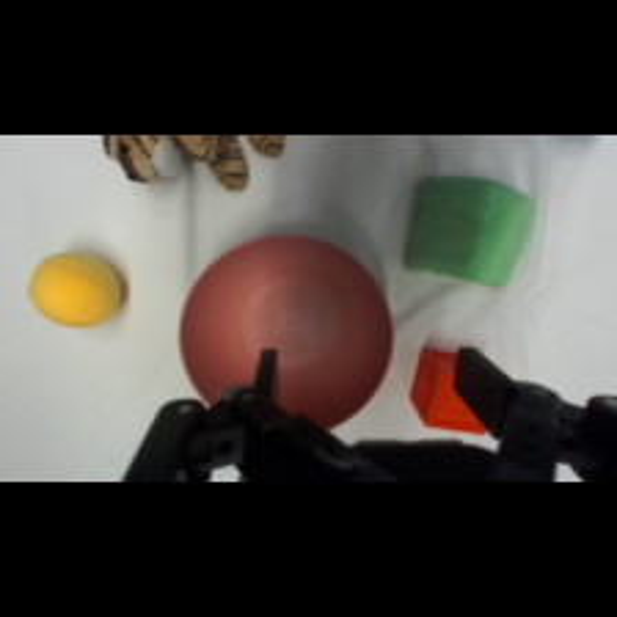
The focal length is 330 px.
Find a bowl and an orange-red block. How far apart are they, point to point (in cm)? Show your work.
Bowl: at (287, 329), depth ≈ 33.0 cm
Orange-red block: at (444, 392), depth ≈ 29.0 cm
Gap across the image ≈ 14.9 cm
Depth gap = 33.0 - 29.0 = 4.0 cm
Straight-line distance = √(gap across the image² + depth gap²) = √(14.9² + 4.0²) = 15.4 cm
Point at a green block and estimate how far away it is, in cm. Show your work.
Pixel: (469, 229)
Edge pixels: (459, 277), (480, 180)
Size in pixels = √((480 - 459)² + (277 - 180)²) = 99 px
Real size ≈ 7.7 cm
Distance = focal length · real size / size in pixels = 330 · 7.7 / 99 = 25.7 cm
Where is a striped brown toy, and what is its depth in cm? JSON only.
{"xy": [194, 152], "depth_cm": 23.8}
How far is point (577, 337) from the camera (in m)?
0.33
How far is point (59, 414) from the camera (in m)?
0.36
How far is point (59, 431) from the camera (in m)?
0.37
